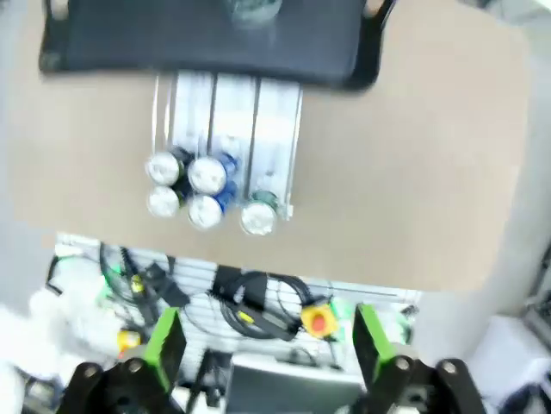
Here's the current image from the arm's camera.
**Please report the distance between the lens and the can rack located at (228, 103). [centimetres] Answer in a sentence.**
Relative to the camera, the can rack located at (228, 103) sits at a depth of 51.4 centimetres.

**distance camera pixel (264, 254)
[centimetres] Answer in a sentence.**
From where the picture was taken, pixel (264, 254) is about 59.8 centimetres away.

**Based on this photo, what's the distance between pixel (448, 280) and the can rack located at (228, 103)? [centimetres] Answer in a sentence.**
Going straight from pixel (448, 280) to the can rack located at (228, 103) covers 56.7 centimetres.

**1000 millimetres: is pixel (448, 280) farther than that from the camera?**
No

